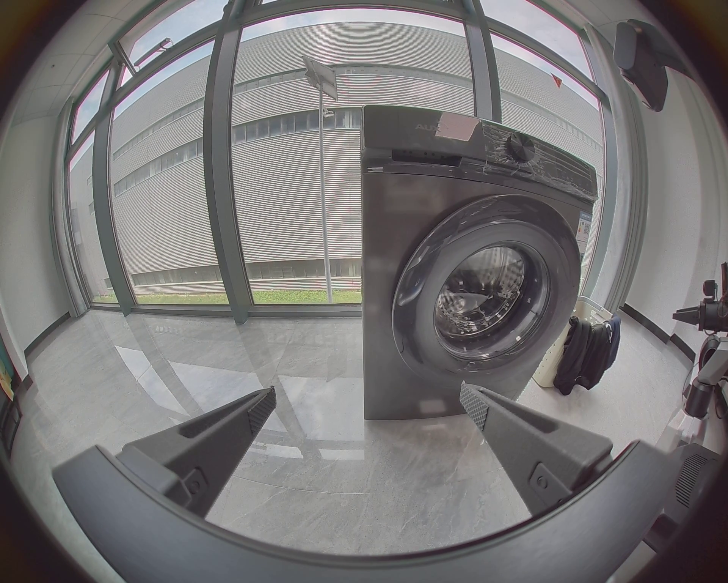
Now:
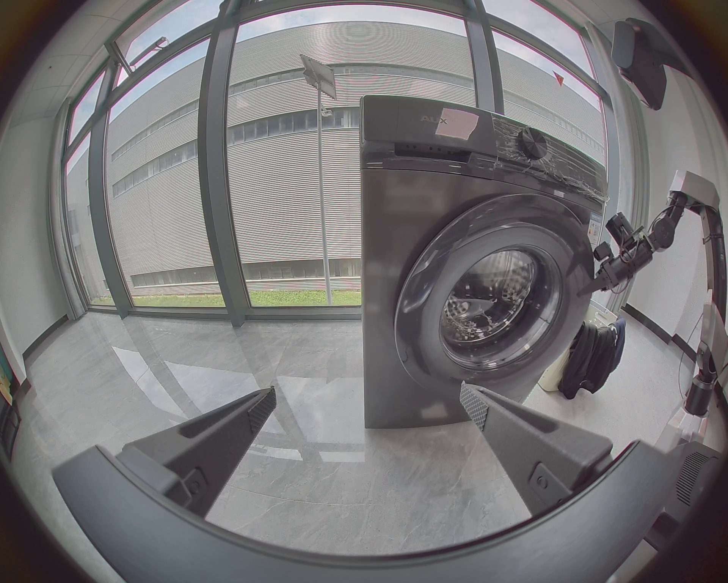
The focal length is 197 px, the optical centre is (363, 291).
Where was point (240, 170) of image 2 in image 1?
[243, 169]
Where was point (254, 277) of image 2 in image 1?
[255, 277]
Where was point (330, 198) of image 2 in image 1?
[331, 198]
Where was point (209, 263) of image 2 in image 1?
[212, 262]
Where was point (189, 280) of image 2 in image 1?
[192, 278]
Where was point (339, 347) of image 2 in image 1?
[340, 343]
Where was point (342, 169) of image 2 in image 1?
[344, 169]
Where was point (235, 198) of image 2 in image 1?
[239, 196]
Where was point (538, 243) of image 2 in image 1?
[526, 239]
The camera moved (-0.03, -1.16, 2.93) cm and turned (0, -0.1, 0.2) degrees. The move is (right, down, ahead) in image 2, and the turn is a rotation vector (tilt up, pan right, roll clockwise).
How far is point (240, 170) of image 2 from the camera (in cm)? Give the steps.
Same point in image 1: (243, 169)
Lens distortion: too large to triangulate
Depth ≈ 87.7 cm
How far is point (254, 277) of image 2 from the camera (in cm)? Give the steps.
Same point in image 1: (255, 277)
Lens distortion: too large to triangulate
Depth ≈ 115.5 cm
